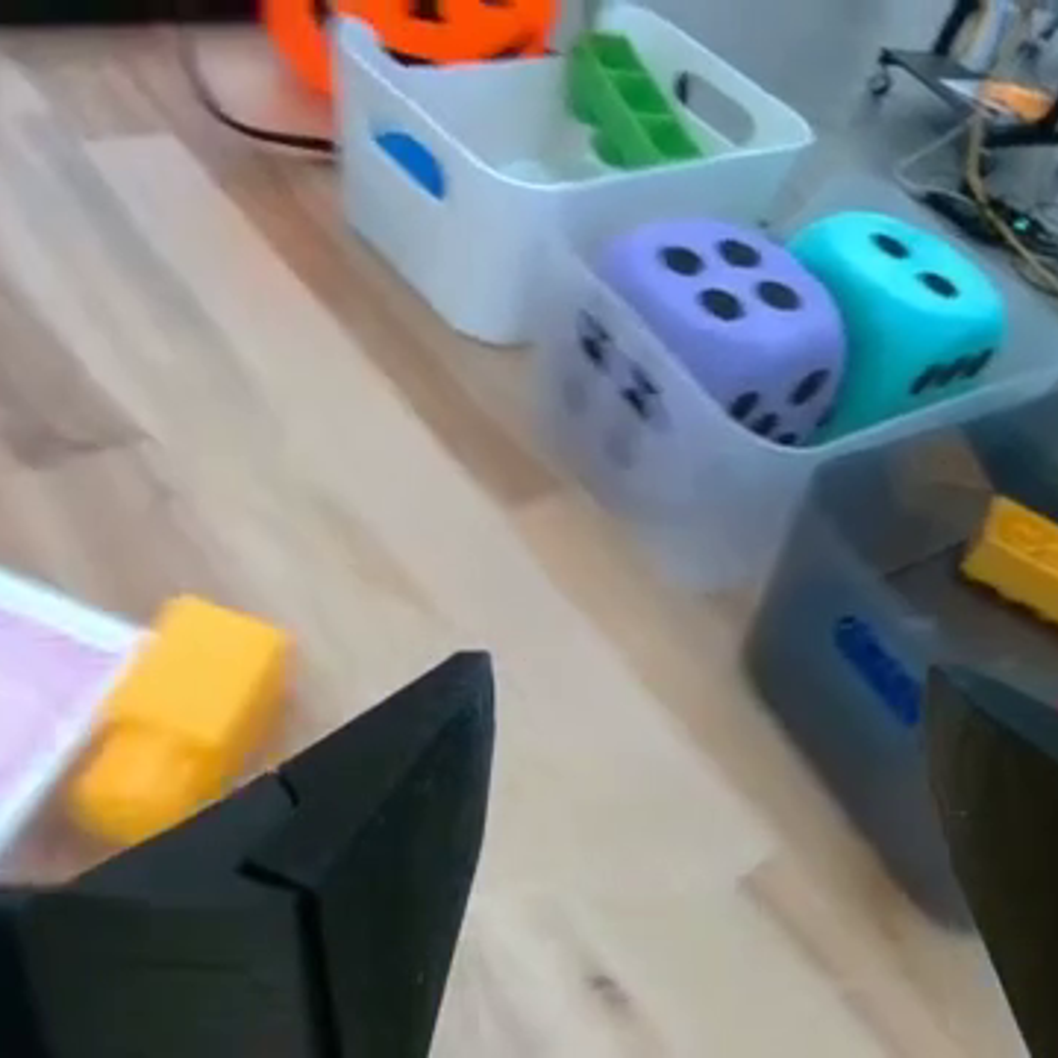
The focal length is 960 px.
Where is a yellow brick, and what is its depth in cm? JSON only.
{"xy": [1035, 559], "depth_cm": 37.9}
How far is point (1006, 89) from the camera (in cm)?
309.3
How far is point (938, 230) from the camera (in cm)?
41.1
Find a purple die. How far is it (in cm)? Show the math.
Location: (742, 312)
Opposite edges: (651, 224), (833, 407)
Size in pixels = √((833 − 651)² + (407 − 224)²) = 258 px
Real size ≈ 9.5 cm
Depth = focal length × real size / size in pixels = 960 × 9.5 / 258 = 35.3 cm
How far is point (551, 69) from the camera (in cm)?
48.7
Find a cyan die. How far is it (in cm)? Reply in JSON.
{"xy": [924, 310], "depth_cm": 36.1}
